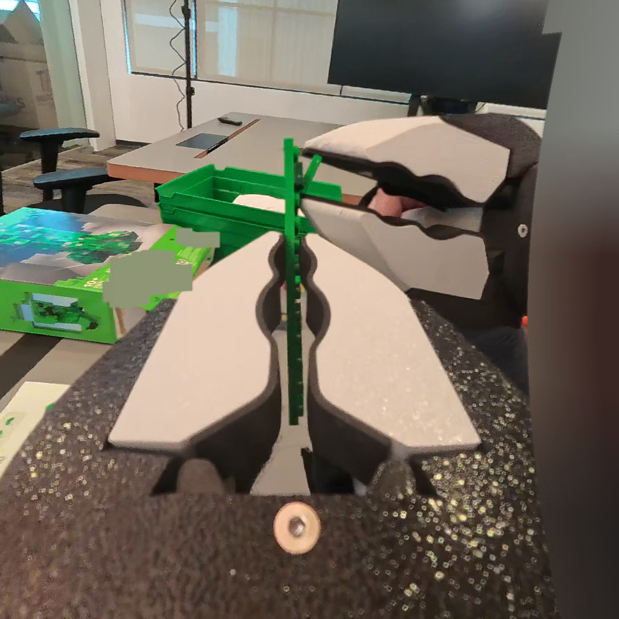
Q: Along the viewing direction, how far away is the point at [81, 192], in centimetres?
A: 91.1 cm.
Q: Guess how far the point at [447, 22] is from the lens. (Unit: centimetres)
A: 224.0 cm.
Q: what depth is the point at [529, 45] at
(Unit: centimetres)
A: 230.8 cm.
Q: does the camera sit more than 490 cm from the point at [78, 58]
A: No.
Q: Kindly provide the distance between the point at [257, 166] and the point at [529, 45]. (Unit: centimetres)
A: 244.9 cm.
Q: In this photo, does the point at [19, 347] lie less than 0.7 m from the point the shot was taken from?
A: Yes.
